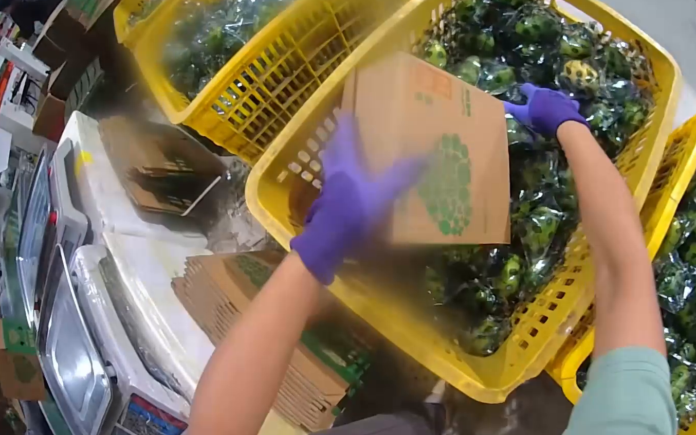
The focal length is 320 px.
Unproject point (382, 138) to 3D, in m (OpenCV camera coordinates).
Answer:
(0.031, -0.075, 0.294)

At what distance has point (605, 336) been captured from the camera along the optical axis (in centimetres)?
17.2

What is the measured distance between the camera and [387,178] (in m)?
0.268

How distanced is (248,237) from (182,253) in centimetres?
16.8

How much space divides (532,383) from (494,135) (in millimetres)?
535

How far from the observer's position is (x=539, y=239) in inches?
14.88

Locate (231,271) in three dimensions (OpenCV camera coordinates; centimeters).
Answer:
(-20.5, 9.3, 52.1)

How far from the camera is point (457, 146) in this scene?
32.1 cm

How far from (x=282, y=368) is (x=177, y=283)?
33.3 cm

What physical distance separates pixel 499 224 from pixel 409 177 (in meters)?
0.150

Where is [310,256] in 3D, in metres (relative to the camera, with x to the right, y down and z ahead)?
(-0.030, 0.031, 0.250)

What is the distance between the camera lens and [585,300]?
261 millimetres

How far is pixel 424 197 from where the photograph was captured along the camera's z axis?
296 millimetres

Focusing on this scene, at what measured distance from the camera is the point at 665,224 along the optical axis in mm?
244

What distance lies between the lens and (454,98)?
32.4cm

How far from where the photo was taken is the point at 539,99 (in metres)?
0.351
